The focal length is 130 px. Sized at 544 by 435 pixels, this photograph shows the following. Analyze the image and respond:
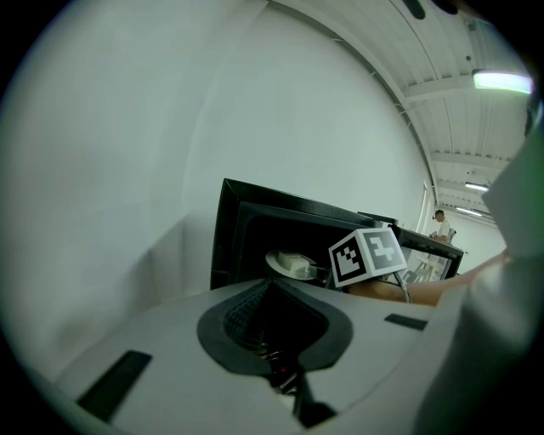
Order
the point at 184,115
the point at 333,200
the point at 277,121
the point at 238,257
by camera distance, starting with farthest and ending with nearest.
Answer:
the point at 333,200
the point at 277,121
the point at 184,115
the point at 238,257

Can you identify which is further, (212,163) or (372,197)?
(372,197)

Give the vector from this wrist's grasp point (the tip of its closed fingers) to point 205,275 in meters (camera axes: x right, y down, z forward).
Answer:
(-0.347, 0.244, 0.469)

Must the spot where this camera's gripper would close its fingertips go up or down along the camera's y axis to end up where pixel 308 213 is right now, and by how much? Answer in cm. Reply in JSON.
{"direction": "up", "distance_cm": 5.9}

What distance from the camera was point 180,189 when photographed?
1.552 ft

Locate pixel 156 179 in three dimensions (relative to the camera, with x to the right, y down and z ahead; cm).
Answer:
(-48.2, -15.9, 42.1)

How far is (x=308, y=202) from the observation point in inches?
6.59

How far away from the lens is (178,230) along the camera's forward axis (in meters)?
0.50

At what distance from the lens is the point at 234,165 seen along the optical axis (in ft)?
1.79

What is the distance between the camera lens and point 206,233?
55.0cm

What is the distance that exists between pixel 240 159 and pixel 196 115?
0.29 metres

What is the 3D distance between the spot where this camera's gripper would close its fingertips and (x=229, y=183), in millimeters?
105

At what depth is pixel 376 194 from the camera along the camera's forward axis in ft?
2.96

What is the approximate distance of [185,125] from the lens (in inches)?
16.59

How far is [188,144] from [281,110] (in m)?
0.50

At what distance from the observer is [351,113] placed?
0.70 metres

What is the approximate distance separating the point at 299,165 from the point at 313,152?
0.402 ft

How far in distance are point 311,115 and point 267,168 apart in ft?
1.45

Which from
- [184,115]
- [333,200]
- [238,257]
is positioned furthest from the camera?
[333,200]

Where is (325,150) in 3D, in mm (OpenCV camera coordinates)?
(314, -394, 675)

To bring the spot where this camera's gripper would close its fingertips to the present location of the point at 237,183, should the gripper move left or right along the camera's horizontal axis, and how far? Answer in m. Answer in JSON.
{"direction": "left", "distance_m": 0.044}

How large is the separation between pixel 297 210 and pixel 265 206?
0.04 metres

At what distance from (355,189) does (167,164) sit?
3.594ft

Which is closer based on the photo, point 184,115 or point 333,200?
point 184,115

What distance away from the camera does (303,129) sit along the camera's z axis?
619mm

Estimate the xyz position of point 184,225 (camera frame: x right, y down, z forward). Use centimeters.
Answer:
(-38.9, 3.6, 50.4)

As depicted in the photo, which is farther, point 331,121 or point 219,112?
point 331,121
